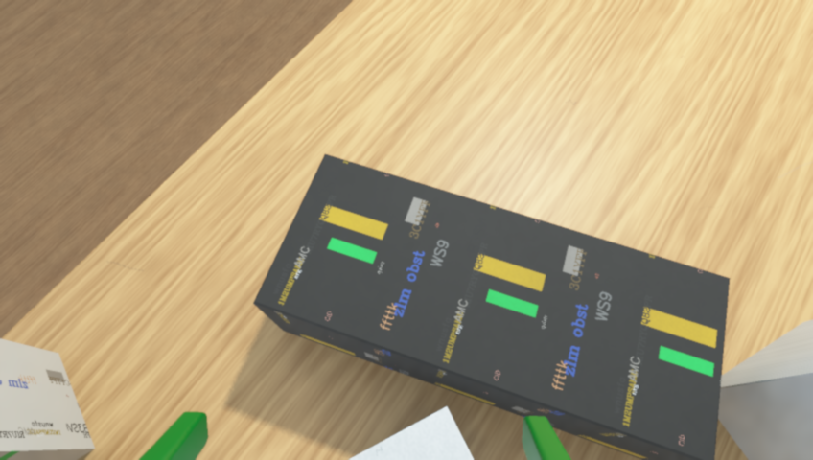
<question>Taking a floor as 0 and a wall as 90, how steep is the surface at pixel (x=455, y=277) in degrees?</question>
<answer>0</answer>
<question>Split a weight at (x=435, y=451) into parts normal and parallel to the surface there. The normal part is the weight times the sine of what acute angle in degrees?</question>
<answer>90</answer>
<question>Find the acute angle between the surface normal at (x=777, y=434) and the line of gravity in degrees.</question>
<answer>90</answer>
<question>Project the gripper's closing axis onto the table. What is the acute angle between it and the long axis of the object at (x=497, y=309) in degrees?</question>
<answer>18</answer>
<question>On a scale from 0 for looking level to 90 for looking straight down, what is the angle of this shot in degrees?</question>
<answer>67</answer>
